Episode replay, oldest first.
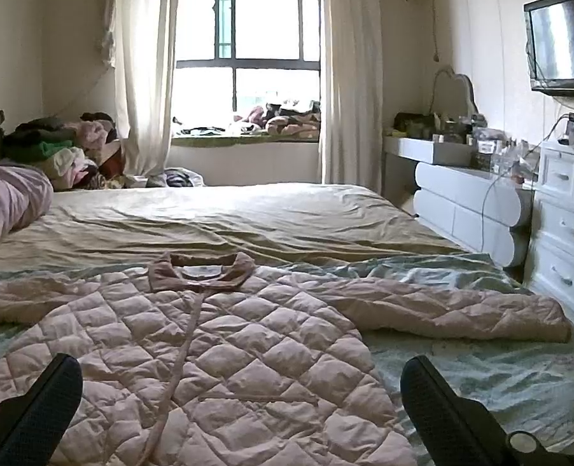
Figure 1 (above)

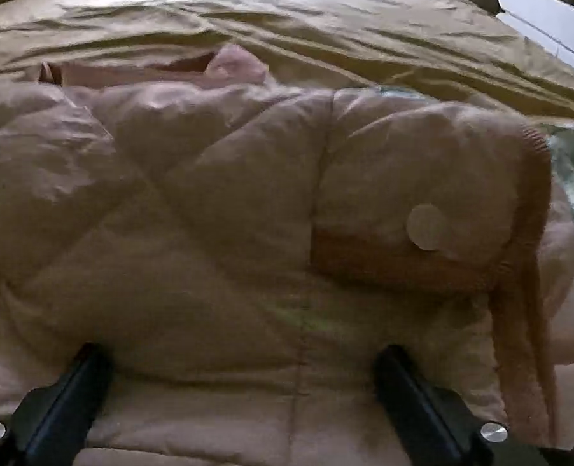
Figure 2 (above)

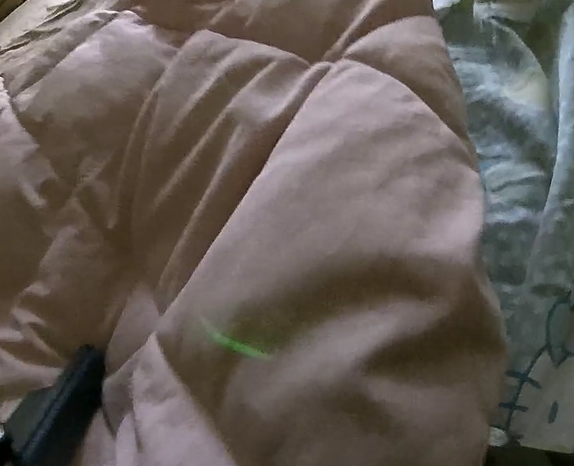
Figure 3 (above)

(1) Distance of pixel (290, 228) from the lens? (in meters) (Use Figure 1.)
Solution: 1.2 m
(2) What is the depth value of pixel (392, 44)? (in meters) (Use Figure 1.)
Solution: 2.9 m
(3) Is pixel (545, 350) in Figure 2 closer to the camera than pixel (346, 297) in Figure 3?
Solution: no
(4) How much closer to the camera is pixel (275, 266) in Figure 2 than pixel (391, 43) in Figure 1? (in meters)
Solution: 2.8 m
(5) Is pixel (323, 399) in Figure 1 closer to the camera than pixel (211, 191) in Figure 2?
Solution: no
